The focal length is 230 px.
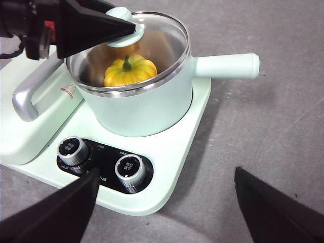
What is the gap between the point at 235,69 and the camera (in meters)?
0.286

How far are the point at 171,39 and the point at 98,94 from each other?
12.6cm

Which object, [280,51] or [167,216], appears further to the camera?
[280,51]

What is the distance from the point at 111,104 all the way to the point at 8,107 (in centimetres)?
17.4

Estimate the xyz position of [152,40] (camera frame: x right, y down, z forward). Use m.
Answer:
(-0.019, -0.113, 0.321)

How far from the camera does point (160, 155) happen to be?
28.7cm

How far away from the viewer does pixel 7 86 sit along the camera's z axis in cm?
36.0

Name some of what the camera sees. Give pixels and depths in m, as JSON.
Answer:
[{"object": "pumpkin", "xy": [130, 70], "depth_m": 0.312}]

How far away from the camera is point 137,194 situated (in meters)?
0.258

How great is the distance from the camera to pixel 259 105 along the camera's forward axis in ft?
1.269

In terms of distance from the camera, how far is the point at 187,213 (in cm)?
29.2

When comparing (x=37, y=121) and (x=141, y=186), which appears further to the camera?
(x=37, y=121)

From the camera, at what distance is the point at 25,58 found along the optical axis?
40.8 centimetres

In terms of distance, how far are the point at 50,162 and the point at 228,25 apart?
1.561 ft

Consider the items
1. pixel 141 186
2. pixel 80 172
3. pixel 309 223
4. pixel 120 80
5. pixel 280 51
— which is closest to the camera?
pixel 309 223

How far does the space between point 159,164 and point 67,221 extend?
19.1 centimetres

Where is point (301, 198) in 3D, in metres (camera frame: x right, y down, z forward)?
(0.169, 0.097, 0.287)

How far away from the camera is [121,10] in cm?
25.6
